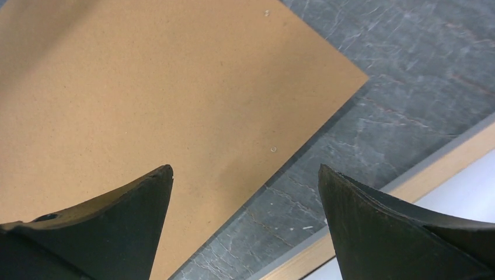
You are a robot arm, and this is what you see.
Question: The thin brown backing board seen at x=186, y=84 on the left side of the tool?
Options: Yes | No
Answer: Yes

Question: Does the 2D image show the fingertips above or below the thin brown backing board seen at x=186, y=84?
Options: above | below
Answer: below

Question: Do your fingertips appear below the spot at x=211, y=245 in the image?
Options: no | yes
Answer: no

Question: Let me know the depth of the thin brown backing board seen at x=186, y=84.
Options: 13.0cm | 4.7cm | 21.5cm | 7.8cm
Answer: 21.5cm

